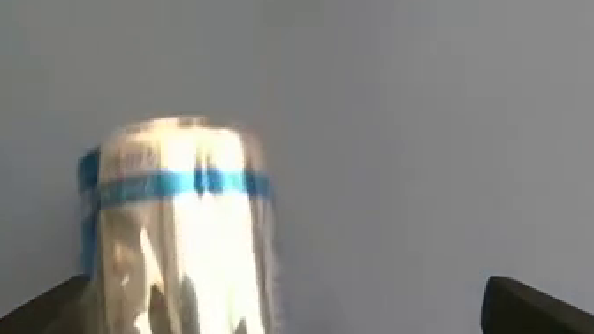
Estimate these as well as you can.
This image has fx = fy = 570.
(1) what depth is the can @ (x=181, y=327) at
Give it in cm. Number only.
Solution: 12.3
(2) The spot at (x=225, y=43) or the spot at (x=326, y=318), which one's closer?
Solution: spot at (x=326, y=318)
(3) Depth-wise, which is further back, the spot at (x=467, y=154) or the spot at (x=350, y=311)?
Solution: spot at (x=467, y=154)
(4) Work out how far the spot at (x=446, y=255) is from the camera's viewpoint. Give it in cm. Number only.
Solution: 18.8
(5) What distance is there between the spot at (x=326, y=318) and the can @ (x=181, y=327)? Give it in cm. Number only.
Solution: 6.0
(6) The spot at (x=228, y=53) is how far from the spot at (x=446, y=255)? Give it in cm. Number only.
Solution: 10.0
(7) Let me know the depth of the spot at (x=228, y=53). Give it in cm. Number only.
Solution: 19.8
(8) From the camera, how far is the spot at (x=45, y=15)? Give it in cm. Number only.
Solution: 19.0
